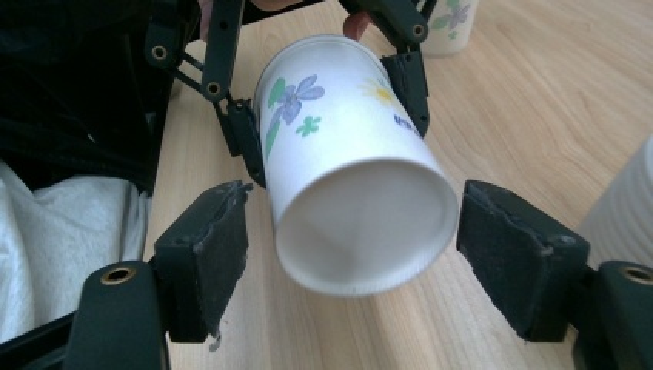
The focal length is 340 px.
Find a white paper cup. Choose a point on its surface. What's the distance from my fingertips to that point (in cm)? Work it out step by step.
Where the fingertips would meet: pixel (352, 204), depth ~ 11.2 cm
White paper cup: pixel (364, 202), depth ~ 7.7 cm
Forward = object depth - fingertip depth = 7.7 - 11.2 = -3.5 cm
Right of the fingertips ~ 0.0 cm
Down from the fingertips ~ -0.2 cm
Distance = sqrt(forward**2 + right**2 + down**2) = sqrt((-3.5)**2 + 0.0**2 + (-0.2)**2) = 3.5 cm
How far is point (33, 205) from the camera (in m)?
0.24
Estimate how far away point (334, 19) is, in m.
0.40
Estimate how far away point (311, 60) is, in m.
0.10
